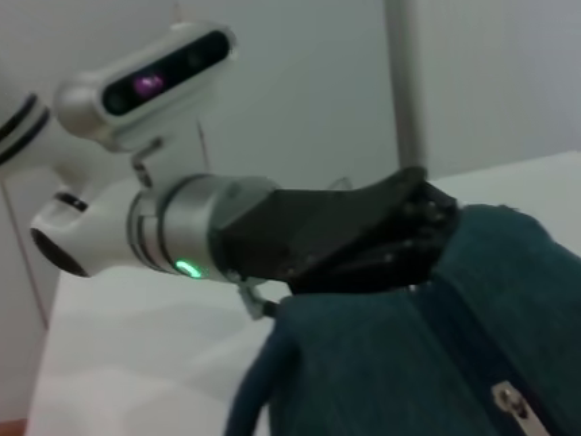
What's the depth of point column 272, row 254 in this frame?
Its depth is about 384 mm.
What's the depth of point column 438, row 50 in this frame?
Its depth is about 1296 mm.
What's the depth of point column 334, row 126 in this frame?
Its depth is about 1474 mm.
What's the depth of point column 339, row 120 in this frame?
Its depth is about 1471 mm.
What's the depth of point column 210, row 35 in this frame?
Its depth is about 423 mm.
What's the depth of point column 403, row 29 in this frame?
Its depth is about 1406 mm.
